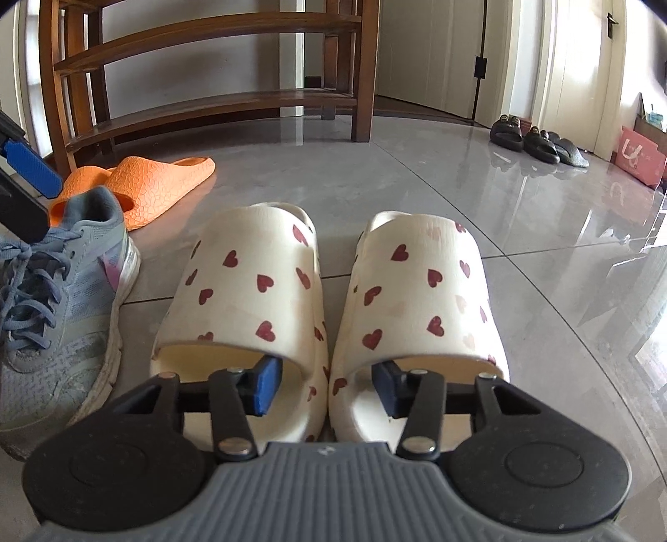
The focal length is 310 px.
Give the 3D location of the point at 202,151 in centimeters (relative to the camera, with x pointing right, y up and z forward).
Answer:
(-26.1, 26.2, 55.5)

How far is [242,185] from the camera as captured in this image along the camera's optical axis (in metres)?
0.418

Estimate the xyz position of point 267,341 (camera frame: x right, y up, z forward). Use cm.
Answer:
(-2.6, -2.5, 12.4)

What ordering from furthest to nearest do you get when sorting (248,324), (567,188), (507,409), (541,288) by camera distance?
(567,188) → (541,288) → (248,324) → (507,409)

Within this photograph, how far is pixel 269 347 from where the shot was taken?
4.82 inches

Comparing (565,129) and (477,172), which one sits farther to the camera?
(565,129)

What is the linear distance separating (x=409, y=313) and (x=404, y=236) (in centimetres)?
4.3

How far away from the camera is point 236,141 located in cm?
61.2

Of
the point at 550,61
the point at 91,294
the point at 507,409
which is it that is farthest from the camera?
the point at 550,61

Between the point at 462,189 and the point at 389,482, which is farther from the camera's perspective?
the point at 462,189

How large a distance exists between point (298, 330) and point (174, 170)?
0.356m

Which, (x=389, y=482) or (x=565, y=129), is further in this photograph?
(x=565, y=129)

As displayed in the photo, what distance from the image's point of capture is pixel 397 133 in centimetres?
72.2

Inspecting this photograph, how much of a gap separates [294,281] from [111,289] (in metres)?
0.152

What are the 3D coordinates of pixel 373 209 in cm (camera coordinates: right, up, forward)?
(5.2, 8.6, 37.0)

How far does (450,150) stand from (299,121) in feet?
1.337

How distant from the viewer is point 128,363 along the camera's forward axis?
0.181 m

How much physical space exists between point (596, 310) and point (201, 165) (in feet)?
1.848

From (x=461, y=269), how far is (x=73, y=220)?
30.4 cm

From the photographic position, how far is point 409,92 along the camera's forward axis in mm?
1293

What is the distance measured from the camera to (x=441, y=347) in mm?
115

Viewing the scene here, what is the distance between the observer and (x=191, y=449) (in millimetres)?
51

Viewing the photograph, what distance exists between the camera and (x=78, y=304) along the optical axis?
158 millimetres
